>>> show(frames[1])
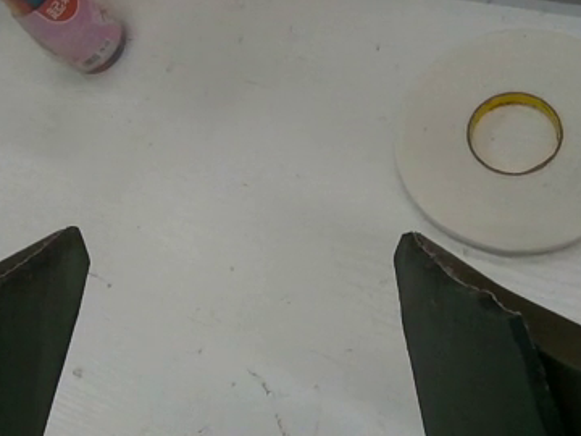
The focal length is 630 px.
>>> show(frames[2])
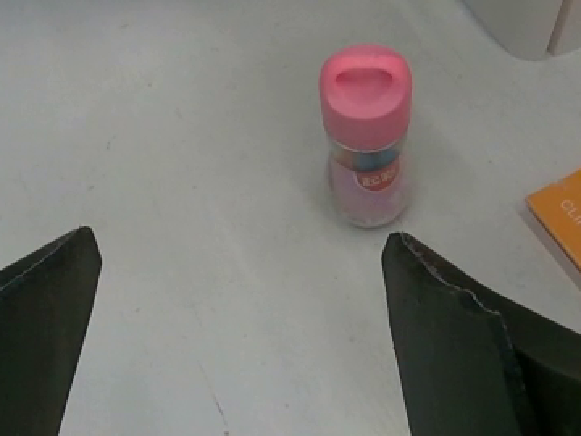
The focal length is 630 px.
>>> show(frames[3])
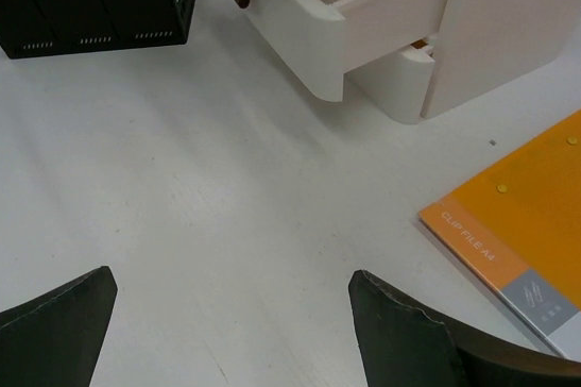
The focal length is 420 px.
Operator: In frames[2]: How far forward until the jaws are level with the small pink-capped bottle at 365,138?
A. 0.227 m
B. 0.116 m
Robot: B
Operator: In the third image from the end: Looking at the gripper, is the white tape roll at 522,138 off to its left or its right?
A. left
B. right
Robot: B
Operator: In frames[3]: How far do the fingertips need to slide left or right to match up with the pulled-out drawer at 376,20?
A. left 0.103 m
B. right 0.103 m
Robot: B
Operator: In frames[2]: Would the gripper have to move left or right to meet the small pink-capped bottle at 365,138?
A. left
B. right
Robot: B
